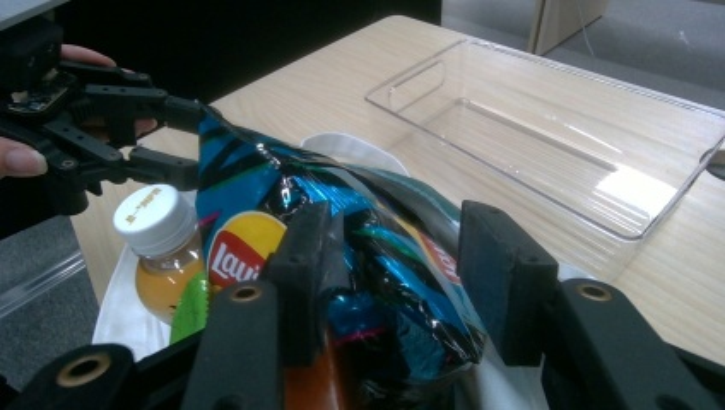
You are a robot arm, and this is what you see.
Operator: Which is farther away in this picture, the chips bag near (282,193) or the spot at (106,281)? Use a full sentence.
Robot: Between the spot at (106,281) and the chips bag near (282,193), the one that lies farther from the camera is the spot at (106,281).
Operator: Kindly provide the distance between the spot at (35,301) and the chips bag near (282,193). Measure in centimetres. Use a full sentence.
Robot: The spot at (35,301) and the chips bag near (282,193) sit about 142.4 cm from each other.
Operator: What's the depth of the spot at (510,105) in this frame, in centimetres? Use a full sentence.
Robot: The spot at (510,105) appears at a camera distance of 43.9 cm.
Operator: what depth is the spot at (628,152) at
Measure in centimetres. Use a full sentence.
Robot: Looking through the camera, the spot at (628,152) is about 36.6 cm away.
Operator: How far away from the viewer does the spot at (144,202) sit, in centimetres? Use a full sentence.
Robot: The spot at (144,202) appears at a camera distance of 16.5 cm.
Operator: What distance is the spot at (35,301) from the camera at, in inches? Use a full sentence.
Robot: In camera coordinates, the spot at (35,301) has a depth of 44.3 in.
